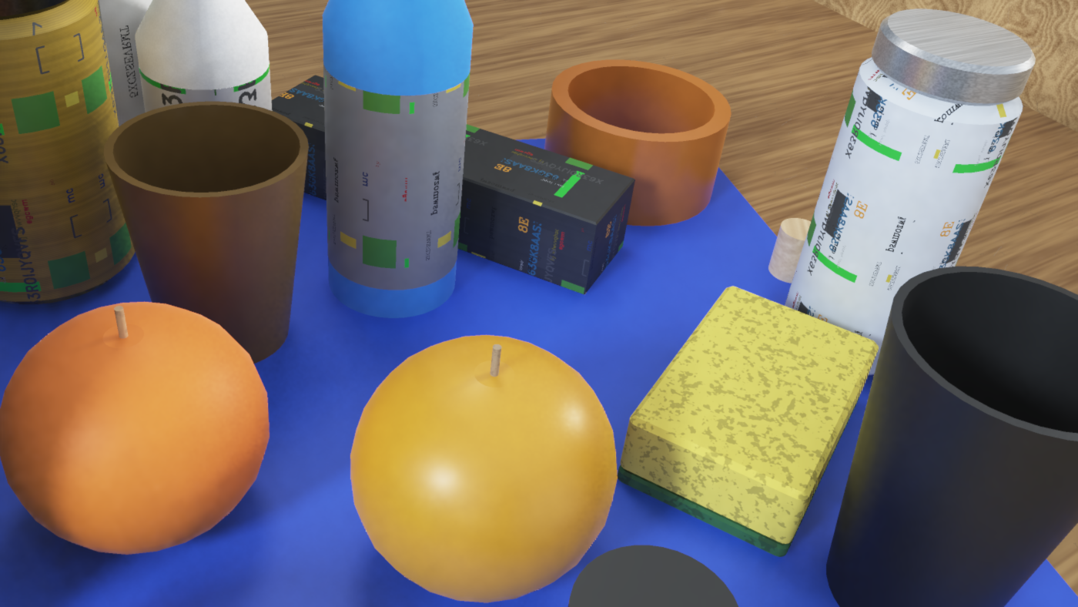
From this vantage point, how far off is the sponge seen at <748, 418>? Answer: ~36.0 centimetres
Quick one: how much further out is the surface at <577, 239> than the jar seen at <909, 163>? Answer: ~7.5 centimetres
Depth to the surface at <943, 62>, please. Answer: ~35.1 centimetres
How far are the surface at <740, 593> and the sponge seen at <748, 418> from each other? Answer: ~6.0 centimetres
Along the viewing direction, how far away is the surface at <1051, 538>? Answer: ~28.4 centimetres
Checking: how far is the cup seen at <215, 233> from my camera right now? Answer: ~35.0 centimetres
